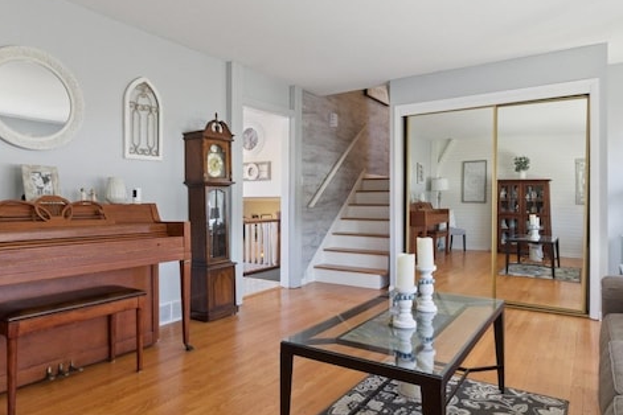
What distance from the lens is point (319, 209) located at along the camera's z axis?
576 cm

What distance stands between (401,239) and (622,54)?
2755mm

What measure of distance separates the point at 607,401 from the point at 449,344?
0.54 metres

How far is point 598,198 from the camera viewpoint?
3949mm

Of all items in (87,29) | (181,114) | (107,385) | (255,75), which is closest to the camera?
(107,385)

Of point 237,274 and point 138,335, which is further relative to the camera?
point 237,274

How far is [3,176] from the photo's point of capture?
8.69ft

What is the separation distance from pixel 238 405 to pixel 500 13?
10.4 ft

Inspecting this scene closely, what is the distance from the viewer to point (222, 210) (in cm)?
403

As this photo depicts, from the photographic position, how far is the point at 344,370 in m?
2.72

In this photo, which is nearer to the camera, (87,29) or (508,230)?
(87,29)

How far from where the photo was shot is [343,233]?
5992 mm

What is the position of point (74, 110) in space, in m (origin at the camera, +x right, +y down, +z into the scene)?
(-1.67, -0.68, 2.98)

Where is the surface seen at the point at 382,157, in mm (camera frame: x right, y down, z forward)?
(1209, -849, 7463)

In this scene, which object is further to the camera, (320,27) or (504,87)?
(504,87)

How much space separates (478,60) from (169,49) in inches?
114

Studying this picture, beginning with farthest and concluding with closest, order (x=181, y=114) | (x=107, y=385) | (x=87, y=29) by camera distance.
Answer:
(x=181, y=114) > (x=87, y=29) > (x=107, y=385)

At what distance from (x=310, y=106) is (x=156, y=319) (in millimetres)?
3329

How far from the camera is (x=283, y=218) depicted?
5278 mm

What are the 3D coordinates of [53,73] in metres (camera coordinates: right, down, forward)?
(-1.75, -0.91, 2.87)

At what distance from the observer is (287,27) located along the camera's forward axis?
135 inches

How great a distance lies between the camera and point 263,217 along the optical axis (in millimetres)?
7200

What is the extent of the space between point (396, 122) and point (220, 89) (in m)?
1.98
